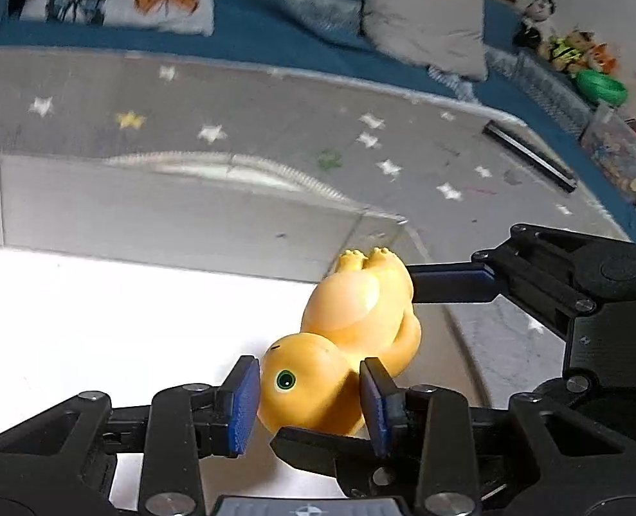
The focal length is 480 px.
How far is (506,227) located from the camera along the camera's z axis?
481mm

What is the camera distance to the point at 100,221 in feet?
0.815

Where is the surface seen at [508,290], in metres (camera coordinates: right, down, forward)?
(0.083, 0.014, 0.196)

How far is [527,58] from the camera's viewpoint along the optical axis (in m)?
2.087

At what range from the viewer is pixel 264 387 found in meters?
0.156

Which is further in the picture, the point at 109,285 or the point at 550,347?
the point at 550,347

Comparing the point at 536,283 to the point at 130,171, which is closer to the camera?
the point at 536,283

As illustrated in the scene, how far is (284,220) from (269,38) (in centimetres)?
137.1

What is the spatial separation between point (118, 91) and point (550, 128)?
6.361 feet

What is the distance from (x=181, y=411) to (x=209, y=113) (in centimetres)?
38.6

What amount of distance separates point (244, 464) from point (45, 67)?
1.360 feet

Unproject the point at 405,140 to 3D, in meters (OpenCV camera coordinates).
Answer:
(0.101, -0.135, 0.532)

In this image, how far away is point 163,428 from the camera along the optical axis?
82mm

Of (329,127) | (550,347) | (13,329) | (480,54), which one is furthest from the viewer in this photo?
(480,54)

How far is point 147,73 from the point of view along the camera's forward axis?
1.458ft

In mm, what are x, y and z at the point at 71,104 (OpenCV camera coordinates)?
(-218, -136, 368)

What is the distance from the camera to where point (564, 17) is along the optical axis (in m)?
2.059

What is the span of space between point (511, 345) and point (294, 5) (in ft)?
5.570

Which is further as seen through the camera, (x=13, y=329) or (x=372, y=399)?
(x=13, y=329)

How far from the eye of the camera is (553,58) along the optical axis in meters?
2.045

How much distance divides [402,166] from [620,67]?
2093 mm

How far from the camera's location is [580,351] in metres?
0.135

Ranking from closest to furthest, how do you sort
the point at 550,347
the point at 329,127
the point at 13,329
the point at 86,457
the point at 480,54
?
the point at 86,457, the point at 13,329, the point at 550,347, the point at 329,127, the point at 480,54
